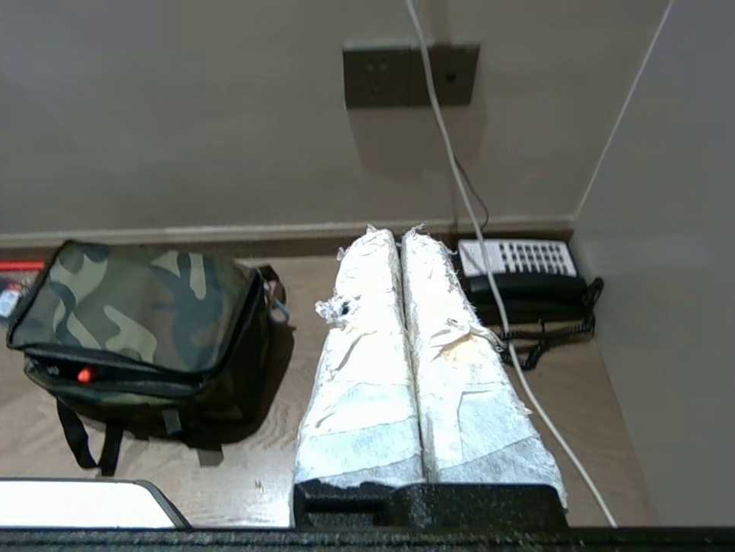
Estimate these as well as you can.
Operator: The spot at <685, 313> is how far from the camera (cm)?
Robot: 60.7
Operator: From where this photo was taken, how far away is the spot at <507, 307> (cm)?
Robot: 82.7
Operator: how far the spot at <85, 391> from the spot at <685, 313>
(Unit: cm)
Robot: 77.6
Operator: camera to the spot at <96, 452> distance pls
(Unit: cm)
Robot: 73.7
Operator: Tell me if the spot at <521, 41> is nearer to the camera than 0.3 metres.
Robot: No
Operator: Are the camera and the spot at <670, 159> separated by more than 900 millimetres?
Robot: No
